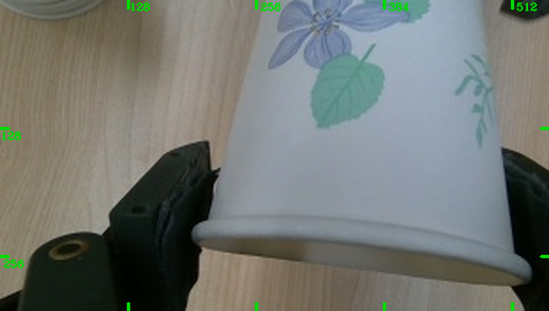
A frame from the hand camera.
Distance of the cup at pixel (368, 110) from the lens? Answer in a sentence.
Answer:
I'd say 5.2 centimetres.
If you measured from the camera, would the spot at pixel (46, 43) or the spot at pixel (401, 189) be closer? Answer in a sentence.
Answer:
The spot at pixel (401, 189) is closer.
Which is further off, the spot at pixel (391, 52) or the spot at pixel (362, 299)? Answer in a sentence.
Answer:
The spot at pixel (362, 299) is further.
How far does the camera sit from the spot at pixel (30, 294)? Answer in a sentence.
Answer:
The spot at pixel (30, 294) sits about 5.8 centimetres away.
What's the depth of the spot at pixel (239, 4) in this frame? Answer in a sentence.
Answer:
That's 20.2 centimetres.
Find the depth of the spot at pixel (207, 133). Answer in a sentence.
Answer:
That's 19.6 centimetres.
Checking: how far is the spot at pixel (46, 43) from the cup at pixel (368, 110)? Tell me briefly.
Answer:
Close to 19.5 centimetres.
